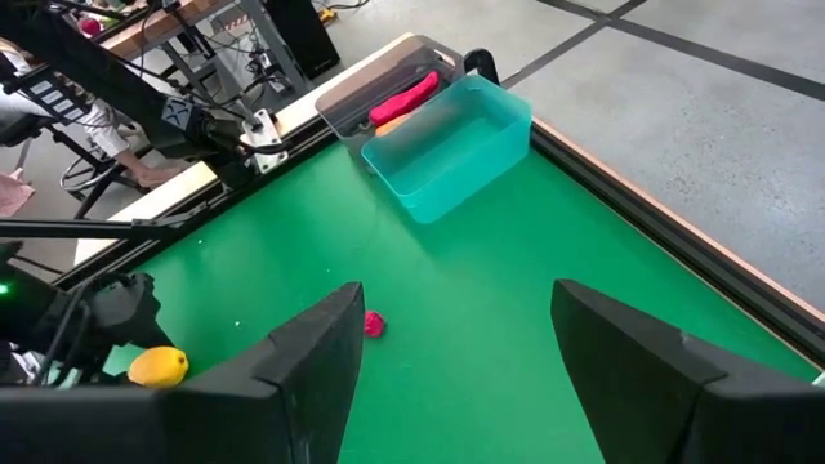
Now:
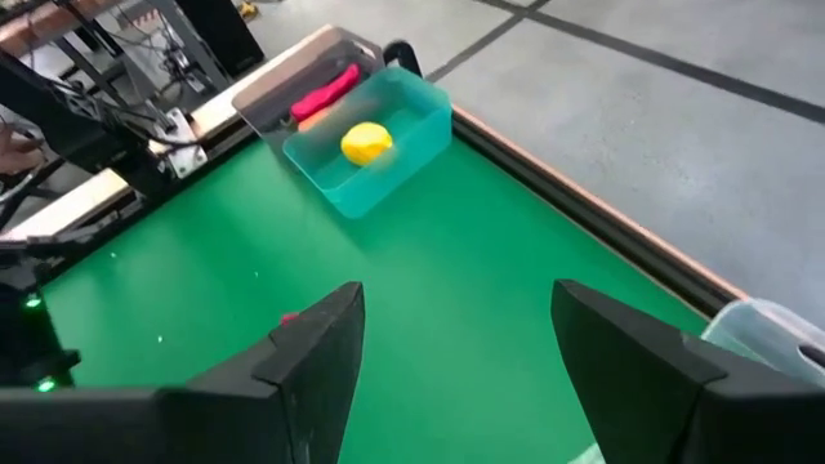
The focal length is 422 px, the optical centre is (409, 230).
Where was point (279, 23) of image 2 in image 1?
[356, 28]
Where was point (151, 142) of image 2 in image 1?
[240, 139]
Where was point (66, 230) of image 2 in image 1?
[162, 215]
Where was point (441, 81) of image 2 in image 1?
[514, 88]
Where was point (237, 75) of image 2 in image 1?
[316, 77]
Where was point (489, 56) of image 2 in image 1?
[565, 63]
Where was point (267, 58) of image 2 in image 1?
[344, 62]
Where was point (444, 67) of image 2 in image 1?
[517, 74]
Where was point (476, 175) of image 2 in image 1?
[552, 188]
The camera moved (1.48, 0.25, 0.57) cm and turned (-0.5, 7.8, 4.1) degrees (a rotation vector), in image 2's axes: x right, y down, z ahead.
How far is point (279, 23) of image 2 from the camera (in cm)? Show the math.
Same point in image 1: (356, 28)
Lens distortion: small
Corrected for the turn = (356, 28) rotated by (0.5, -7.8, -4.1) degrees = (281, 24)
Disparity in x = 281 − 279 = 2 px, too small to triangulate
Depth by eye ≈ 291.4 cm
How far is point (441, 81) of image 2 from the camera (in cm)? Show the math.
Same point in image 1: (514, 88)
Lens distortion: small
Corrected for the turn = (514, 88) rotated by (0.5, -7.8, -4.1) degrees = (445, 82)
Disparity in x = 445 − 441 = 4 px, too small to triangulate
Depth by eye ≈ 206.2 cm
